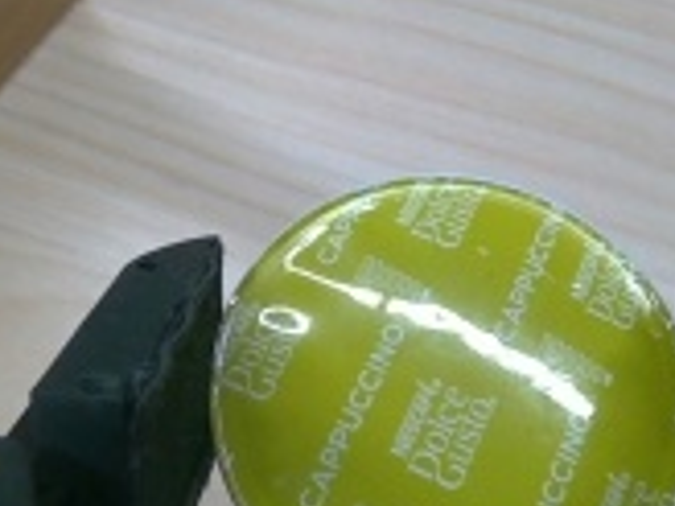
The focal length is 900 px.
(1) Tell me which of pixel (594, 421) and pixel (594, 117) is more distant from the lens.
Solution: Of pixel (594, 421) and pixel (594, 117), the more distant from the viewpoint is pixel (594, 117).
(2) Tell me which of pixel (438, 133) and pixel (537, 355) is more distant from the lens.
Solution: Of pixel (438, 133) and pixel (537, 355), the more distant from the viewpoint is pixel (438, 133).
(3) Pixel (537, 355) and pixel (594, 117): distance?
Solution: Pixel (594, 117) lies at a distance from pixel (537, 355) of about 123 mm.
